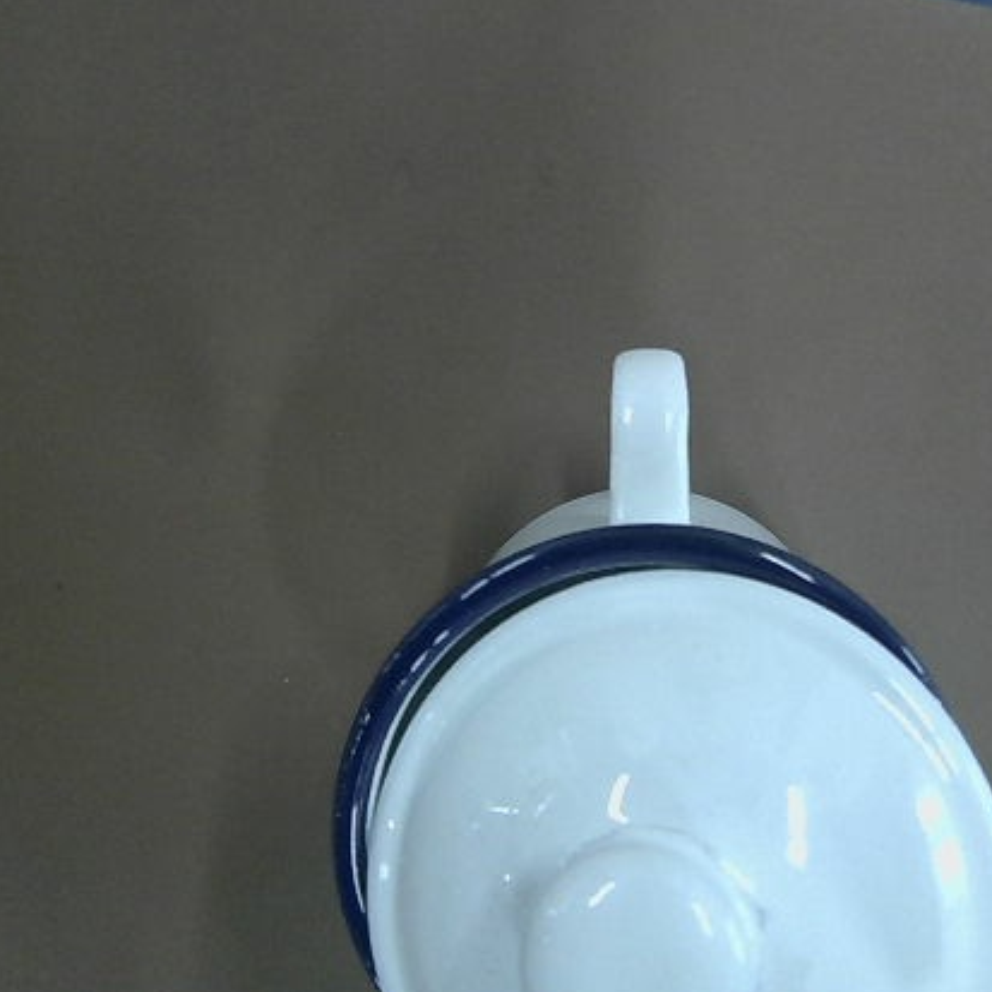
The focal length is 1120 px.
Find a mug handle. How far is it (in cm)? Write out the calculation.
Location: (652, 474)
Opposite edges: (611, 435), (688, 435)
Span in the image = 688 − 611 = 77 px
True span ≈ 1.4 cm
Depth = focal length × true span / span in the image = 1120 × 1.4 / 77 = 20.4 cm
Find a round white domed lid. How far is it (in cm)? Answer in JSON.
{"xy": [678, 805], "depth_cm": 15.9}
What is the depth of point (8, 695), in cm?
29.1
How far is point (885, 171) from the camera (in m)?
0.27
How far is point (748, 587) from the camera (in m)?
0.17
